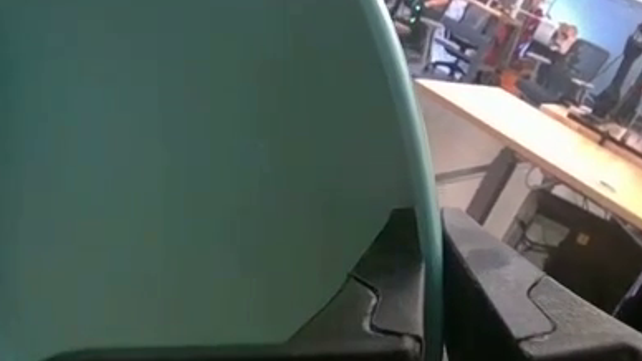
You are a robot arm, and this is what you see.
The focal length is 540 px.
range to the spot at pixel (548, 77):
4156 mm.
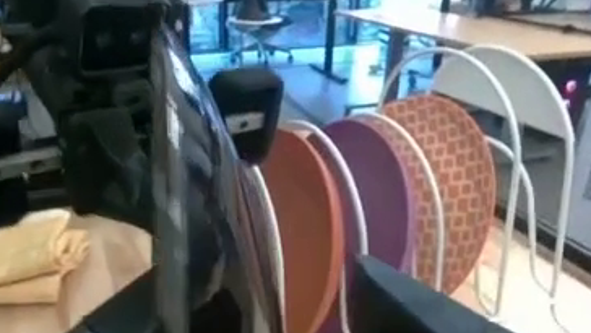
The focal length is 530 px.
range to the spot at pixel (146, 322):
72 mm.
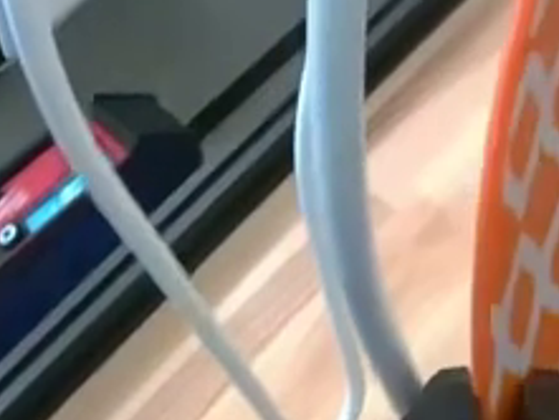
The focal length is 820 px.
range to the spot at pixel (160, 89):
1835 mm.
